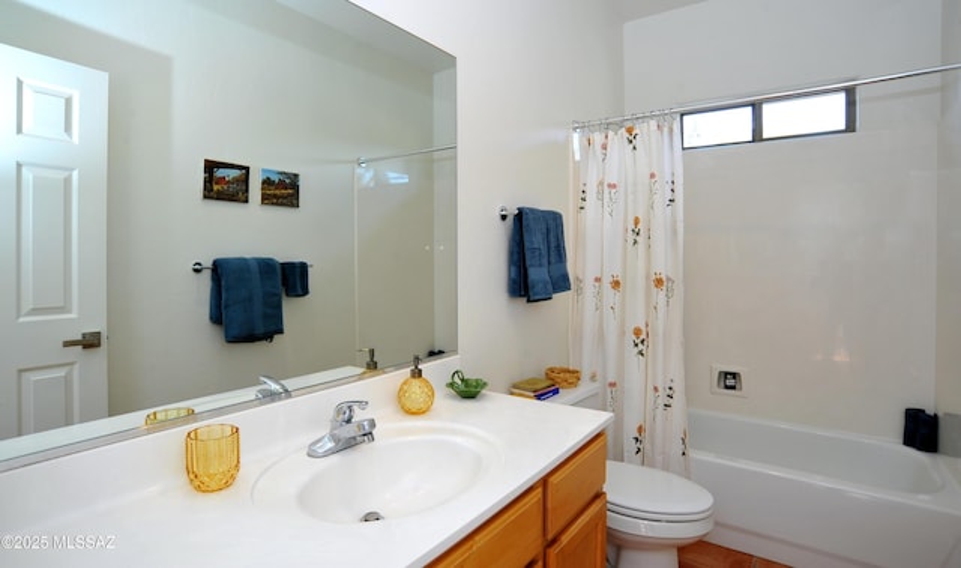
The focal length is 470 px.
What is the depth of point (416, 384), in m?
1.301
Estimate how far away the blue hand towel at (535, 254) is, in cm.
187.8
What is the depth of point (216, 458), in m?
0.842
